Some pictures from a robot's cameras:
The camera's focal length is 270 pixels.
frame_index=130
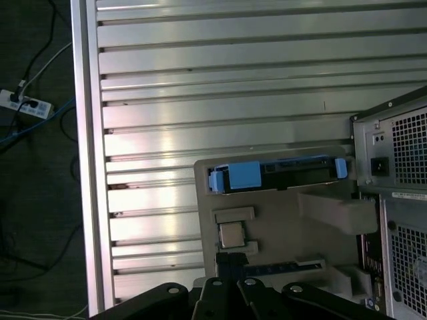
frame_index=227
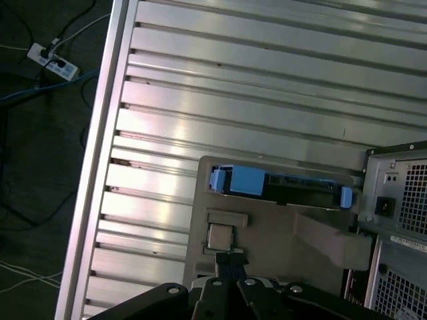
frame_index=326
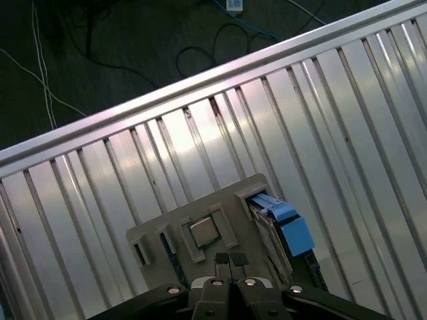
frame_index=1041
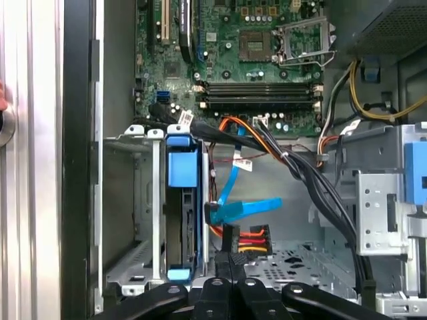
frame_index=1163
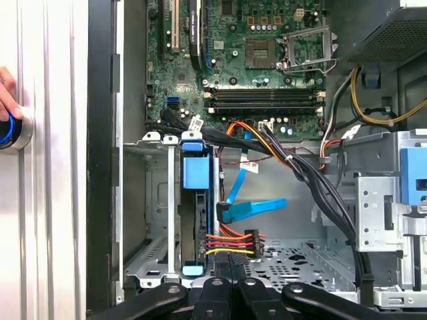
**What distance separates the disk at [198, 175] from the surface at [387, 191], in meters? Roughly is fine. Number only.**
0.15

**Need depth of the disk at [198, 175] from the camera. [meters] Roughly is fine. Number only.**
0.22

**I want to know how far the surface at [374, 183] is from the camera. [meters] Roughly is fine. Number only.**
0.21

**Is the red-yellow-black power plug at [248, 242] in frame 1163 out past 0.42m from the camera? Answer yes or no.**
no

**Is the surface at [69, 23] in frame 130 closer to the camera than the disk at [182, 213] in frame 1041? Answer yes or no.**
no

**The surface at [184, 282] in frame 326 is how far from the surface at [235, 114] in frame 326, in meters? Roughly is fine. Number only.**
0.24

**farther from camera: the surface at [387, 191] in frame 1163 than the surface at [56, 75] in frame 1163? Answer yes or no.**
no

